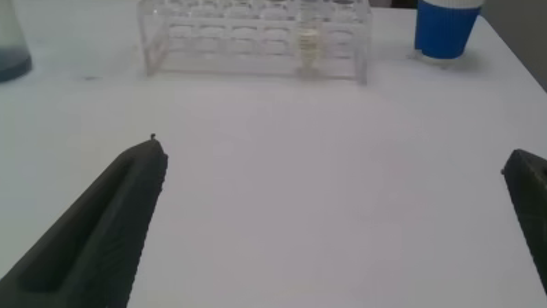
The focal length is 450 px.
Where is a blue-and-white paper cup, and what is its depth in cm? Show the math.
Location: (448, 0)
Opposite edges: (418, 11), (477, 16)
Span in the image = sqrt((477 - 418)^2 + (16 - 11)^2) = 59 px
Actual span: about 6.4 cm
Depth = focal length * actual span / span in the image = 450 * 6.4 / 59 = 48.8 cm
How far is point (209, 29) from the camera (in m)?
0.47
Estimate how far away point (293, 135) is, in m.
0.40
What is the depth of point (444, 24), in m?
0.49
